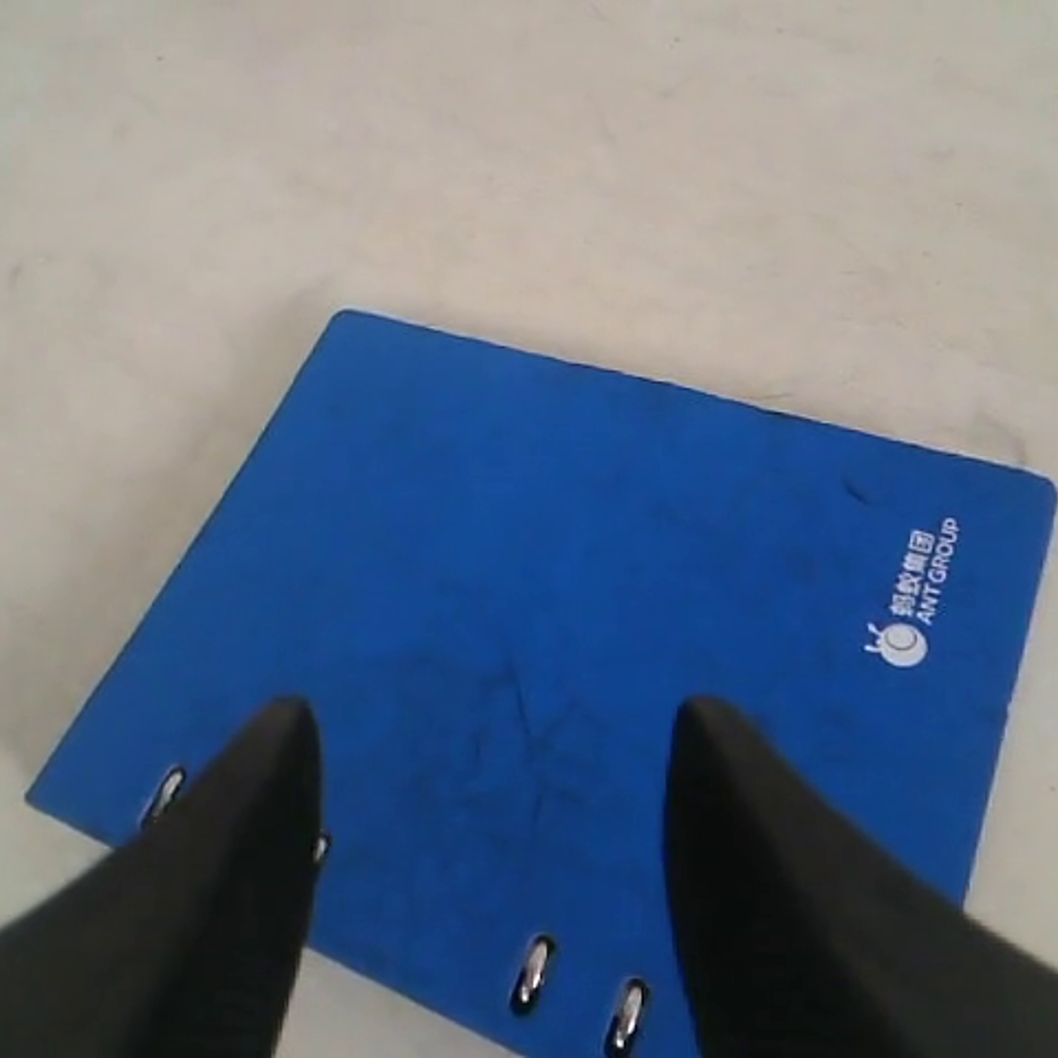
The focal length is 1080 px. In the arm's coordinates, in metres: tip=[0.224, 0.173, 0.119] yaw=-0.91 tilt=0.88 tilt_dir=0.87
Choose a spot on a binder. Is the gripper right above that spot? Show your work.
Binder: at (571, 554)
Spot straight below the gripper: (616, 908)
Offset right in the image ≈ -0.007 m
Offset up in the image ≈ 0.079 m
Image right, in the arm's axes = (cos(yaw), sin(yaw)) = (cos(-0.91), sin(-0.91)) = (0.614, -0.790)
Image up, in the arm's axes = (-sin(yaw), cos(yaw)) = (0.790, 0.614)
Move = offset right × image right + offset up × image up = -0.007 × (0.614, -0.790) + 0.079 × (0.790, 0.614) = (0.058, 0.054) m
New position = tip + move = (0.224, 0.173) + (0.058, 0.054) = (0.282, 0.227) m
Length of the move = √(0.058² + 0.054²) = 0.079 m
Lined up (within 0.02 m)? 0.079 ≥ 0.02, so no
